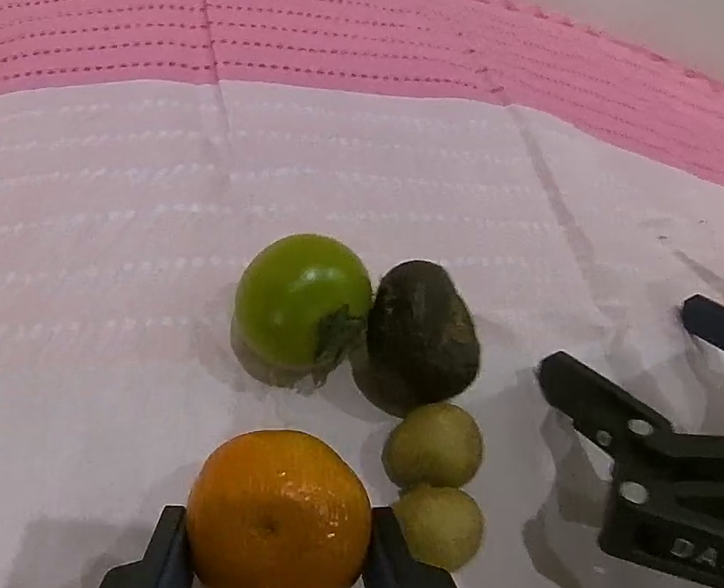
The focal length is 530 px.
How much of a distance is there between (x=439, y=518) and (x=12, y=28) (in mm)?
293

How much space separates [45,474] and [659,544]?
158 millimetres

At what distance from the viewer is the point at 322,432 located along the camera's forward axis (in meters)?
0.145

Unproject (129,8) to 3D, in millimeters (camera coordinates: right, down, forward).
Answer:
(-114, -158, 235)

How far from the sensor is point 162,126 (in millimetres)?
192

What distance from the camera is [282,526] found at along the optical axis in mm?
91

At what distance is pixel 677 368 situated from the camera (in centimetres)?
20.5

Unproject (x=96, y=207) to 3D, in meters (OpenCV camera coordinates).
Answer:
(-0.088, -0.032, 0.164)

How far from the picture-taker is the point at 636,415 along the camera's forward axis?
5.53 inches

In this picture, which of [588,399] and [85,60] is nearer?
[588,399]

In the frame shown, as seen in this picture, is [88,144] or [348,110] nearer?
[88,144]

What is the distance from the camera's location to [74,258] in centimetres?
15.1

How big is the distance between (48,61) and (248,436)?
0.206m

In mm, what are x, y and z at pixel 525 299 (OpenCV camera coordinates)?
(61, 0, 195)

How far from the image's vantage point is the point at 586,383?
157 millimetres

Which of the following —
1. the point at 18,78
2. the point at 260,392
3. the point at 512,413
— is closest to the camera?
the point at 260,392

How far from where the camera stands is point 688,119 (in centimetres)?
36.8

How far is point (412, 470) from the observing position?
133 mm

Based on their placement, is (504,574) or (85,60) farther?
(85,60)

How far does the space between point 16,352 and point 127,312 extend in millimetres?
36

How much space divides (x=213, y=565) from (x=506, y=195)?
187mm

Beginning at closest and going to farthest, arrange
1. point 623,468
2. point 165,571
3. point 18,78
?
point 165,571, point 623,468, point 18,78

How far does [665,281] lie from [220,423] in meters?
0.217
